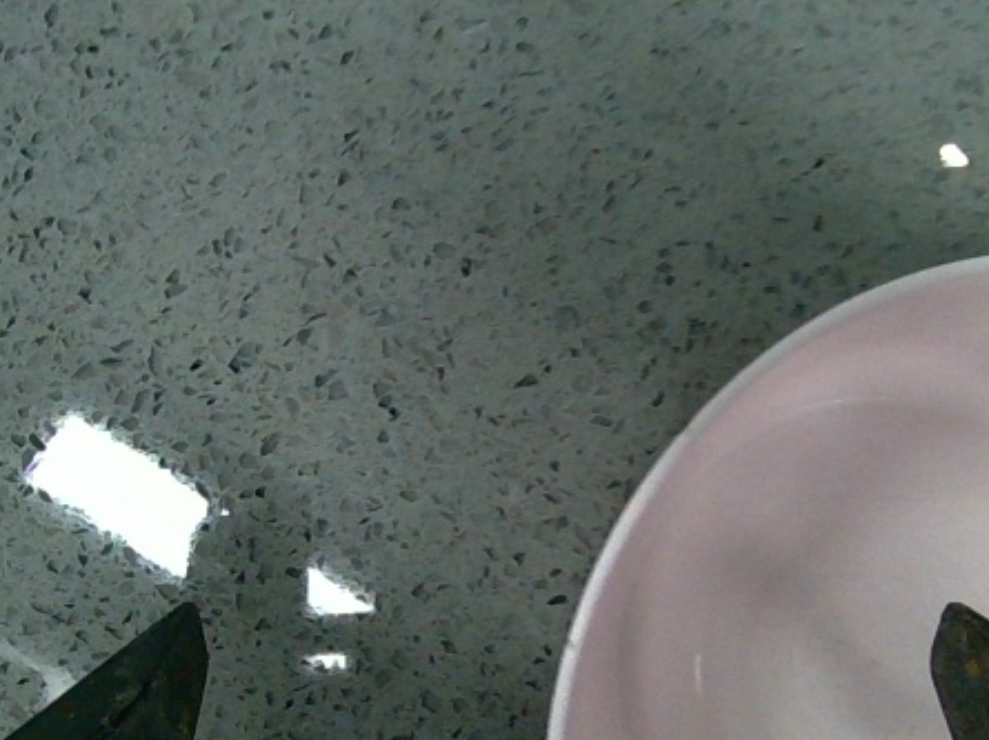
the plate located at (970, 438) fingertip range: 77 mm.
